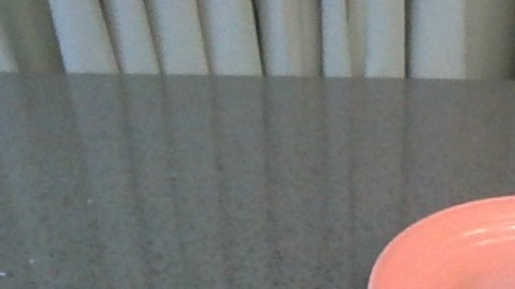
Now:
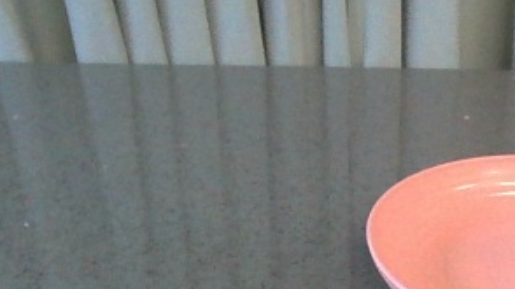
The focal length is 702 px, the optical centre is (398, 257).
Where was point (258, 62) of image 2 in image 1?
[254, 71]
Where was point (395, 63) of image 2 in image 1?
[398, 73]
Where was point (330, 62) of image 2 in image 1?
[330, 71]
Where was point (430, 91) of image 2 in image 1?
[434, 106]
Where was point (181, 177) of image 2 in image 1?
[170, 213]
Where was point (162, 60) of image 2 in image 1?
[153, 70]
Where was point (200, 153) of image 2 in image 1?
[191, 182]
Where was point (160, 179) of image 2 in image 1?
[147, 216]
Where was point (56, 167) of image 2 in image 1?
[38, 200]
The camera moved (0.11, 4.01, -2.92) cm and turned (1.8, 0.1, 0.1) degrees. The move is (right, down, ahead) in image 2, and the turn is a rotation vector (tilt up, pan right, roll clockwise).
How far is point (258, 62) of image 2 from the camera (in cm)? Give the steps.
Same point in image 1: (254, 71)
Lens distortion: small
Without the rotation = (254, 71) rotated by (-1.8, -0.1, -0.1) degrees = (254, 95)
Parallax in y = 95 - 62 = 33 px
Pixels from centre = 95 - 257 = -162 px
Depth = (focal length * move down - pixels from centre * move ahead) / parallax = (702 * 4.01 - (-162) * (-2.92)) / 33 = (2815.02 - 473.04) / 33 = 2341.98 / 33 = 71.0 cm
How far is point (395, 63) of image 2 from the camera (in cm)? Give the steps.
Same point in image 1: (398, 73)
Lens distortion: small
Without the rotation = (398, 73) rotated by (-1.8, -0.1, -0.1) degrees = (396, 96)
Parallax in y = 96 - 63 = 33 px
Pixels from centre = 96 - 257 = -161 px
Depth = (focal length * move down - pixels from centre * move ahead) / parallax = (702 * 4.01 - (-161) * (-2.92)) / 33 = (2815.02 - 470.12) / 33 = 2344.9 / 33 = 71.1 cm
